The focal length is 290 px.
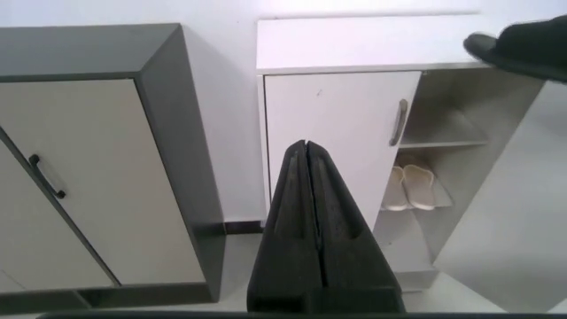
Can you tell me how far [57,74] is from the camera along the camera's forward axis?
40.0 cm

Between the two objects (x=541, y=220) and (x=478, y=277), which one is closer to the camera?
(x=541, y=220)

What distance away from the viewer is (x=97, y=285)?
75.6 centimetres

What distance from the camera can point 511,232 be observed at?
58.8 centimetres

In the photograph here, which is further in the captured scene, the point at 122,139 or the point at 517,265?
the point at 517,265

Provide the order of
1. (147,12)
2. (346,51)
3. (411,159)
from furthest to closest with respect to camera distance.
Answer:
(411,159) → (147,12) → (346,51)

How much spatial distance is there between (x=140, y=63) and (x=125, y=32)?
0.570 feet

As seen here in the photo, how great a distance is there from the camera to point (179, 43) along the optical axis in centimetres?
57.3

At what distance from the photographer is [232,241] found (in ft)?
3.342

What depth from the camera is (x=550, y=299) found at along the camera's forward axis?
1.989ft

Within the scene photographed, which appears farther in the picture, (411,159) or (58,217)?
(411,159)

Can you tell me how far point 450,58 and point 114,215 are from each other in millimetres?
657

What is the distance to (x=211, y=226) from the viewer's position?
2.678ft

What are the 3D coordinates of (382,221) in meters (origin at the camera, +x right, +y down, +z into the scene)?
(0.307, 0.175, 0.901)

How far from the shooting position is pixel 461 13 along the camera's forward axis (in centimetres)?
58.3

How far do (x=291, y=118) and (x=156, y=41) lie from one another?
27.8 centimetres

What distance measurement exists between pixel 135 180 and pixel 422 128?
1.917 ft

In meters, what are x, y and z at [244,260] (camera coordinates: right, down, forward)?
(-0.131, 0.317, 0.963)

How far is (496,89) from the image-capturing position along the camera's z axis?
548 mm

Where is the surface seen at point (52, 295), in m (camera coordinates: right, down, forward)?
(-0.690, 0.389, 0.857)

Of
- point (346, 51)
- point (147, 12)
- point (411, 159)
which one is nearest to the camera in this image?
point (346, 51)

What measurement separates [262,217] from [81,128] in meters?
0.649

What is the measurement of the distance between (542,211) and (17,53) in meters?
0.943
